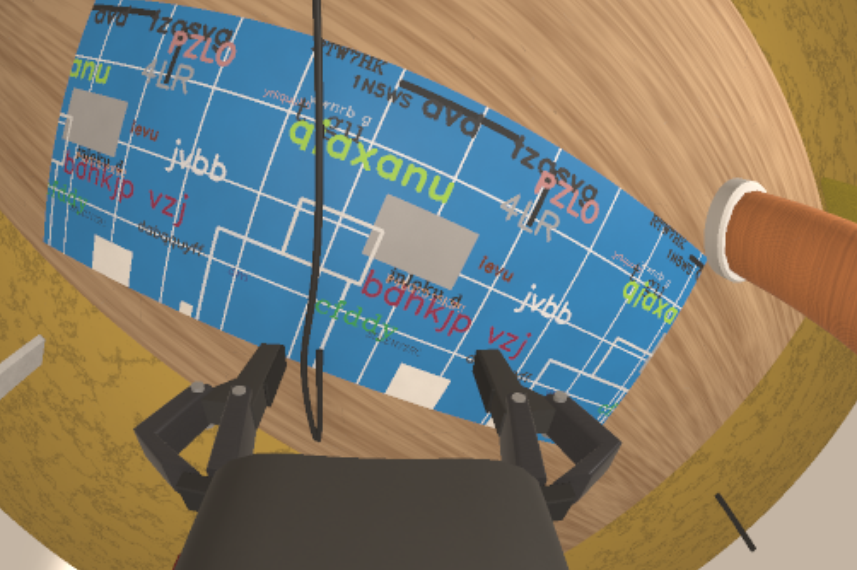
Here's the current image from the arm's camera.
Q1. The gripper tips — how far from pixel 321,354? Reply in plain English.
A1. 13.1 cm away.

Q2. remaining end effector advance to pixel 28,221? Reply in plain English.
A2. Approximately 11.3 cm.

Q3. Across and up/down, how far is pixel 28,221 from where the TCP is pointing? Reply in plain English.
A3. I'd say 32.3 cm to the left and 4.7 cm up.

Q4. Report pixel 521,36's offset above or below the gripper's aim line in the gripper's frame. Reply in plain English.
A4. Roughly 15.5 cm up.

Q5. What is the projected distance from the fingertips to pixel 521,36 along the approach direction? Reply in plain English.
A5. Pixel 521,36: 11.3 cm.

Q6. What direction, left or right, puts the gripper in line with pixel 521,36? Reply in plain English.
A6. Confirmed: right.

